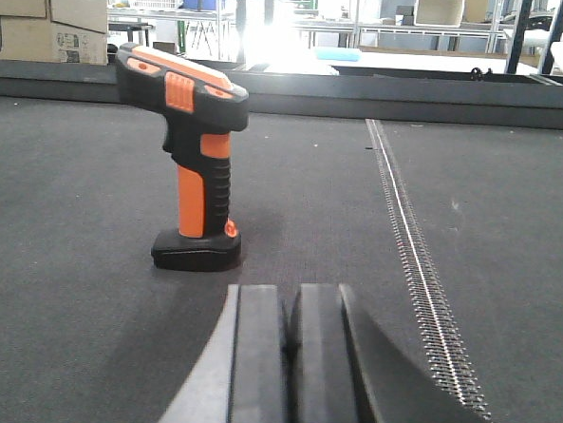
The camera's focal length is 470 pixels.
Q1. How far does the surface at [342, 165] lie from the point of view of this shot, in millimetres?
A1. 691 millimetres.

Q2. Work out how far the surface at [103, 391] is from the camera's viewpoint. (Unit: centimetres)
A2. 30 centimetres.

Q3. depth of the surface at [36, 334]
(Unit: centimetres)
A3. 34 centimetres.

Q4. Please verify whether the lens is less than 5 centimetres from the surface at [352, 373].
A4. No.

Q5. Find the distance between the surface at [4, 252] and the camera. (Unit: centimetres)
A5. 44 centimetres.

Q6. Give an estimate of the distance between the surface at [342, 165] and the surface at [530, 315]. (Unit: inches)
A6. 14 inches.

